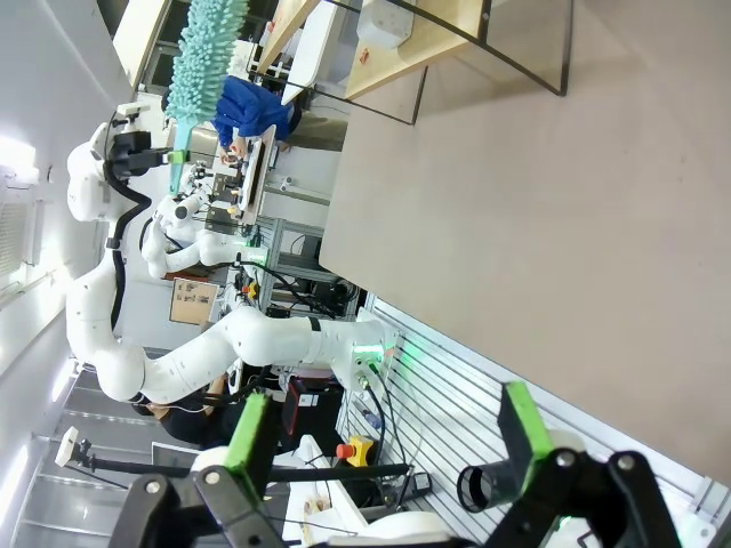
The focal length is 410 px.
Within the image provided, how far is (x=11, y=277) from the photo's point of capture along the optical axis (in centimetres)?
231.0

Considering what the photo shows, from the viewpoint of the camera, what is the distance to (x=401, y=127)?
0.860m

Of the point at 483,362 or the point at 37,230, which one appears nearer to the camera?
the point at 483,362

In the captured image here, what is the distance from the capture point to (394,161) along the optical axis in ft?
2.860

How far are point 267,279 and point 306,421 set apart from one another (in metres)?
0.864

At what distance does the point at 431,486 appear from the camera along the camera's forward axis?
2.651 ft

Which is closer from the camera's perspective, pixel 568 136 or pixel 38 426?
pixel 568 136

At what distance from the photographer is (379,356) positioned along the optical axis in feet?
3.404

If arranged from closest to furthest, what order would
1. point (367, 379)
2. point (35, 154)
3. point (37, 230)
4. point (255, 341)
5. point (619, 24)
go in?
1. point (619, 24)
2. point (255, 341)
3. point (367, 379)
4. point (35, 154)
5. point (37, 230)

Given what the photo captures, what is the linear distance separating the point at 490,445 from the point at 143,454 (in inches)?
151.24

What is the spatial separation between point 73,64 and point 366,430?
374.9 cm

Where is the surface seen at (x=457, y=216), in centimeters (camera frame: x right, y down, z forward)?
(15.0, -10.8, 65.3)

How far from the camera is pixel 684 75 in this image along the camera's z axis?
0.303m

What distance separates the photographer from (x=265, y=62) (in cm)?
59.9

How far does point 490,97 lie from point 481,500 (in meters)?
0.663

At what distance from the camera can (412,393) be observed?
929 mm

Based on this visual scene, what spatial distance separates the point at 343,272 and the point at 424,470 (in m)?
0.520

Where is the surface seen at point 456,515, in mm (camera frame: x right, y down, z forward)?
(182, 469, 719)

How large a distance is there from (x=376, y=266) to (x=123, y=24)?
233.18 inches

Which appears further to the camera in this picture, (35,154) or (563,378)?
(35,154)

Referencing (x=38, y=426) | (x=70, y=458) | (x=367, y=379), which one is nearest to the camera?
(x=70, y=458)

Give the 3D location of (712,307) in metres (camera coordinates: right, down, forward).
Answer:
(0.318, 0.023, 0.279)

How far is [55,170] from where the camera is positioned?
2.894 m
